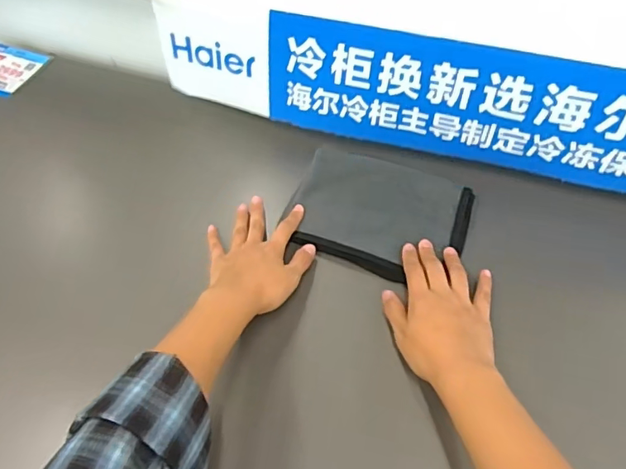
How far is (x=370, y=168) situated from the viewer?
59.6 cm

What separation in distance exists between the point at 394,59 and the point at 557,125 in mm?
186

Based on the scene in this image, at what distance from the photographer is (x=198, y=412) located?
359 mm

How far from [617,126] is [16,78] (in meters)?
0.85

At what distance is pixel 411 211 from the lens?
570mm

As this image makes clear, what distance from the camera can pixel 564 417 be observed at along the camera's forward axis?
3.078ft

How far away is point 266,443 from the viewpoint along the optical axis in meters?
0.46

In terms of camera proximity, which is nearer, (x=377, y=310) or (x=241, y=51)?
(x=377, y=310)

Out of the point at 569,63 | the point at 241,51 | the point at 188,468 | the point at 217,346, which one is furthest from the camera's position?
the point at 241,51

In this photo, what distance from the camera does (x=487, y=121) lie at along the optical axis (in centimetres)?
55.4

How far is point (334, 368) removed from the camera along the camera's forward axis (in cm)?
49.5

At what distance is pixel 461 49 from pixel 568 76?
107mm

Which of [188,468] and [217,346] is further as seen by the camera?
[217,346]

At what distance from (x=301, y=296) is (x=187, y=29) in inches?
14.75

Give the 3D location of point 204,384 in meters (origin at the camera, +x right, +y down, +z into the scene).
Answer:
(-0.087, 0.116, 0.405)

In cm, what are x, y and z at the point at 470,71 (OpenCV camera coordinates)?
(16.7, -17.7, 52.1)

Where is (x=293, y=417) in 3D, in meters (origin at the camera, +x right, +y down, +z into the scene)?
(-0.020, 0.163, 0.474)

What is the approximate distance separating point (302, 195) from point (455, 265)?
192 mm

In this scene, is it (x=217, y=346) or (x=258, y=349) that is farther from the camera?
(x=258, y=349)

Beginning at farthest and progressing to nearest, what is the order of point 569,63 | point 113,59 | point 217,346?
1. point 113,59
2. point 569,63
3. point 217,346

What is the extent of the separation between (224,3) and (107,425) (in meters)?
0.48

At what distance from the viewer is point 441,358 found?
0.43 meters

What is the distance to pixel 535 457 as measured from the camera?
0.35m
